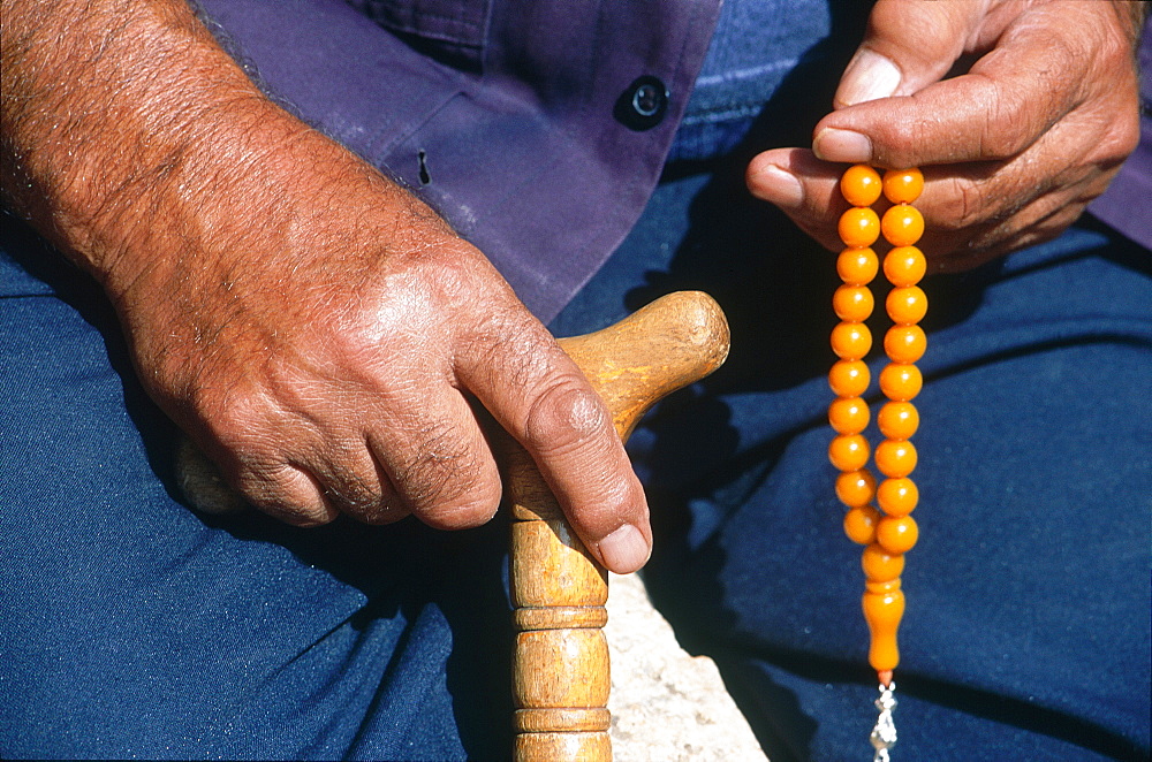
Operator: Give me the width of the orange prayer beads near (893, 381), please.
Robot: Approximately 2.8 centimeters
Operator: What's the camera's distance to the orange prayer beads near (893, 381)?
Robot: Approximately 44.9 centimeters
